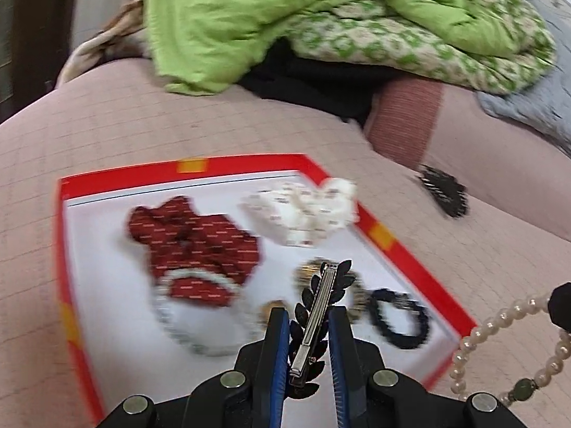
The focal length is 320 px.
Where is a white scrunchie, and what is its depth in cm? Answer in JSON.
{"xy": [307, 211], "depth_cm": 26.7}
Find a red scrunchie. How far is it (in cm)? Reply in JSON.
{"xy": [197, 245], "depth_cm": 20.8}
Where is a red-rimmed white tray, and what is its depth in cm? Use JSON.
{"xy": [218, 162], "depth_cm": 29.9}
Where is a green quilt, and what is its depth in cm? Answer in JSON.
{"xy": [302, 0], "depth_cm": 44.1}
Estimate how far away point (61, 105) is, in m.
0.33
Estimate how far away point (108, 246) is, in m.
0.20
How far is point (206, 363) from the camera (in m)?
0.17
